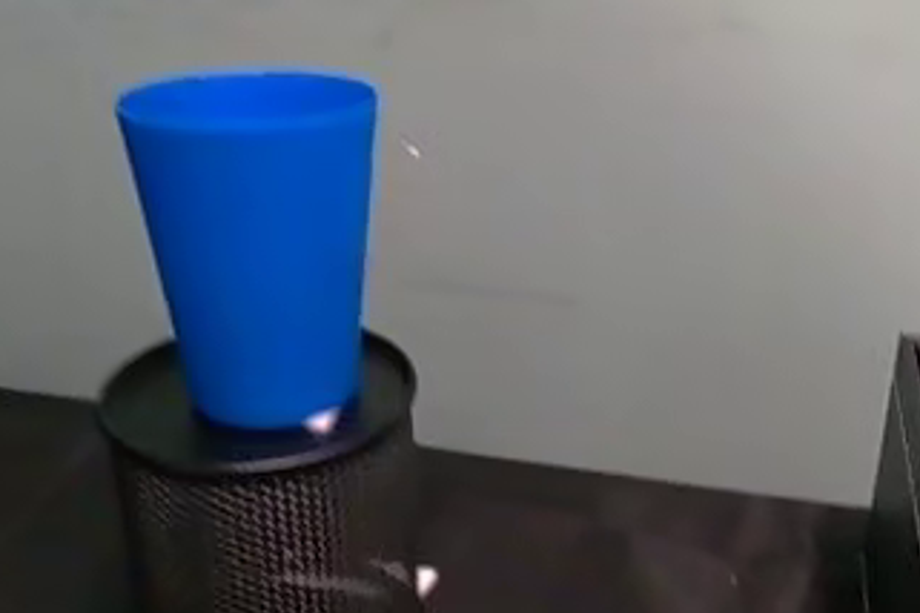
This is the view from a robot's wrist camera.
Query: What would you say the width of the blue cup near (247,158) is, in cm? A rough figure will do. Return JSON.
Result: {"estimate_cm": 5}
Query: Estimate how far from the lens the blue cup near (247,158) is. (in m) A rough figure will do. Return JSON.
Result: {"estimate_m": 0.25}
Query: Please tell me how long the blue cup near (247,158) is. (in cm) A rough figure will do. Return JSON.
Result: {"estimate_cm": 9}
